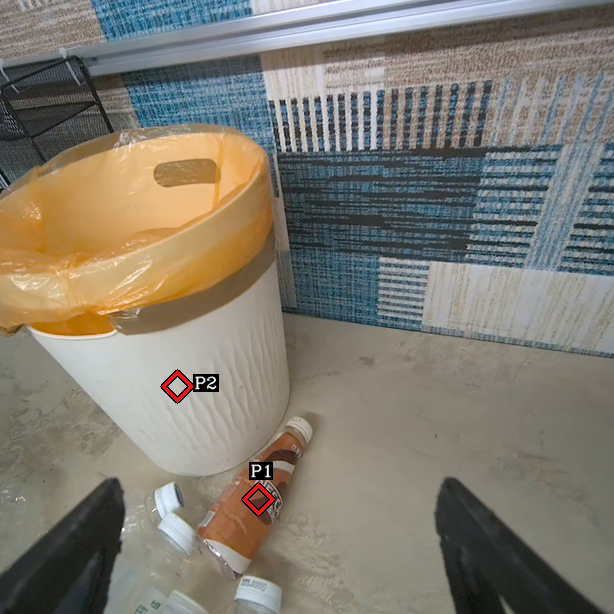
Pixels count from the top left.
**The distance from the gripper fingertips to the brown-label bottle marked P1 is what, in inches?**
About 10.8 inches

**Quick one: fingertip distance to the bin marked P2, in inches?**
About 8.9 inches

